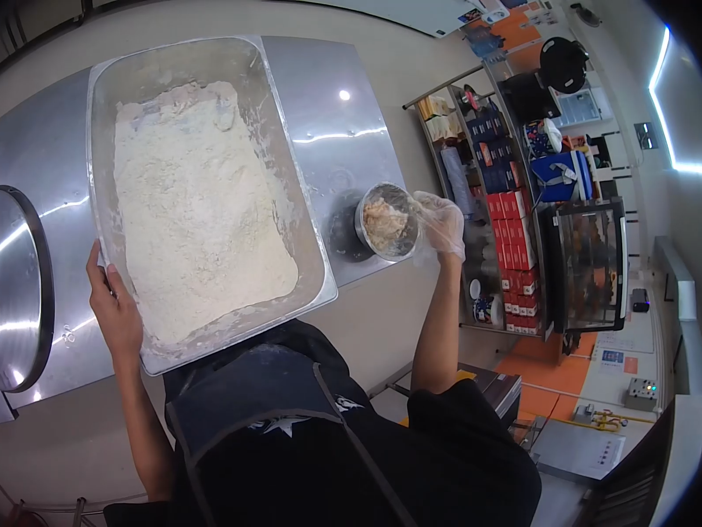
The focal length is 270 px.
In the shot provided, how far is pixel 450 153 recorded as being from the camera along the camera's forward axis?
186.9cm

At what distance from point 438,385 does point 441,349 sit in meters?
0.062

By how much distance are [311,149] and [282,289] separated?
0.322m

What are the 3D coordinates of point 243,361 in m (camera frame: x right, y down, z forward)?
(-0.140, 0.128, 0.320)

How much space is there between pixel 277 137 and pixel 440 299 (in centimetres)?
38.0

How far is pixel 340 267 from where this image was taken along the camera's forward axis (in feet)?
2.063

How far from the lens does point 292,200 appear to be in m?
0.431

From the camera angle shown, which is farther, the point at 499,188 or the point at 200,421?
the point at 499,188

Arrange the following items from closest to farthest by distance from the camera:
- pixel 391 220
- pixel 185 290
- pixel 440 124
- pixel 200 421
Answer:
pixel 200 421, pixel 185 290, pixel 391 220, pixel 440 124

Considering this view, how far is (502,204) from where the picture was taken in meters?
1.603

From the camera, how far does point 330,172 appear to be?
597 millimetres

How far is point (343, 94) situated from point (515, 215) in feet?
4.714

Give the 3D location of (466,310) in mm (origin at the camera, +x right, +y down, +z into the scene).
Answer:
(970, 380, 2096)

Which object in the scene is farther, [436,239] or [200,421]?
[436,239]

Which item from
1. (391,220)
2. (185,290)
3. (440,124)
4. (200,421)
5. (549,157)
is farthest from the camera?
(440,124)

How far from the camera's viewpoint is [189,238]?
40.3 cm

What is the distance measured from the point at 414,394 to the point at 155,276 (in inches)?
17.47

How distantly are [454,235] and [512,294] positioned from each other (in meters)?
1.657

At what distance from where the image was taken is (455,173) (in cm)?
187.7

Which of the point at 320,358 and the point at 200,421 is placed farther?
the point at 320,358

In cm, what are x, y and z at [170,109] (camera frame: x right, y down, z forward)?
(-35.3, -31.6, 38.8)

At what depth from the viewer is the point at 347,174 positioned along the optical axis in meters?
0.624

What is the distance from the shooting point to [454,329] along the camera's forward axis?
1.391ft
